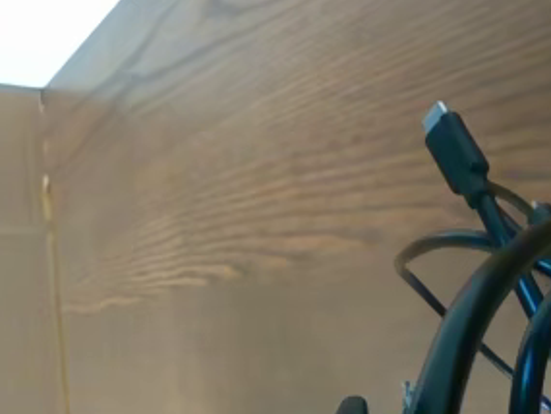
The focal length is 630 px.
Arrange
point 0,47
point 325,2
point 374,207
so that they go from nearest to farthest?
point 374,207 → point 325,2 → point 0,47

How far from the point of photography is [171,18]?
2.173 feet

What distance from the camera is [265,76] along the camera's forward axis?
0.52 meters

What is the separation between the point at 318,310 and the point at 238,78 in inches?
8.53

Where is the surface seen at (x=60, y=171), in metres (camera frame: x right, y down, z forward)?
(-0.298, -0.050, 0.949)

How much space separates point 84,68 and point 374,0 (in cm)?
54.6

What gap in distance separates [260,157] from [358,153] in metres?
0.12

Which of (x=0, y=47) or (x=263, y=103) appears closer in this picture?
(x=263, y=103)

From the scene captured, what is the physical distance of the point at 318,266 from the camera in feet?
1.54

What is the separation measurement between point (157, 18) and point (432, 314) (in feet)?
1.51

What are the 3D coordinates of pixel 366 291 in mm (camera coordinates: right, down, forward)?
(64, 58, 428)

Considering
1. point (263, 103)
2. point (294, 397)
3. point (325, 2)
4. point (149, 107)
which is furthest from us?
point (149, 107)

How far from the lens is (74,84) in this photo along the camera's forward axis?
0.90m

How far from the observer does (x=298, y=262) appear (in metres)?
0.49

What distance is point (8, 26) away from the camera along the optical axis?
0.82 meters

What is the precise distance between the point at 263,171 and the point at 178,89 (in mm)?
172

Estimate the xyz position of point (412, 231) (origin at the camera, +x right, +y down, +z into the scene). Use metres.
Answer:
(0.088, 0.015, 0.391)

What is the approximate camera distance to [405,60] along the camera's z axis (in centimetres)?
39.6

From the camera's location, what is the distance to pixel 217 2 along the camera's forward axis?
58.6 cm

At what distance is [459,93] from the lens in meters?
0.36

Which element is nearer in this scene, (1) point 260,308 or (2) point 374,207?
(2) point 374,207

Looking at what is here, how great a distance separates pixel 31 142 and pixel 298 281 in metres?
0.66

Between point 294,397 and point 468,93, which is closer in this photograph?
point 468,93
